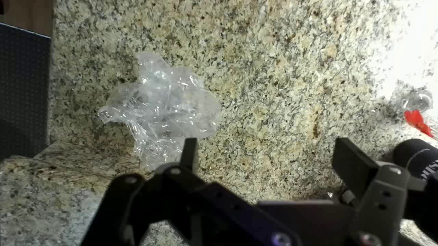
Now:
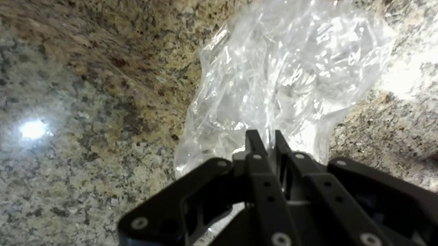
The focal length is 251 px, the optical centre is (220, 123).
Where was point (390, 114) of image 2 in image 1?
[325, 144]
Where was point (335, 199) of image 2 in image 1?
on the gripper
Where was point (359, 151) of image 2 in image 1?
[320, 175]
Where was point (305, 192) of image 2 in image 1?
on the gripper
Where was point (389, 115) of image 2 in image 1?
[325, 145]
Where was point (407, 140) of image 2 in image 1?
hidden
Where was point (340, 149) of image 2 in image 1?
[304, 178]
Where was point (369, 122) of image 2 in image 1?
[313, 154]
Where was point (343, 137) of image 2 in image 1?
[301, 169]
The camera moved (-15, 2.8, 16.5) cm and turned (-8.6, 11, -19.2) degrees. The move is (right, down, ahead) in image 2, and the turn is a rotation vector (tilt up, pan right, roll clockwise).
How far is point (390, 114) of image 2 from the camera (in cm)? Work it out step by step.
Same point in image 1: (325, 144)
Lens distortion: small
Without the rotation = (325, 144) rotated by (8.6, -11, 19.2) degrees = (266, 130)
Disparity in x = 266 - 390 = -124 px
Pixels from centre = 266 - 220 = 46 px
Depth = (focal length * move right - pixels from centre * move ahead) / disparity = (251 * (-15) - 46 * 16.5) / (-124) = (-3765 - 759) / (-124) = -4524 / (-124) = 36.5 cm
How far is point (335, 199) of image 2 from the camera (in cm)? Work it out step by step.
Same point in image 1: it moves with the camera, so can't triangulate
Estimated depth: about 9.0 cm
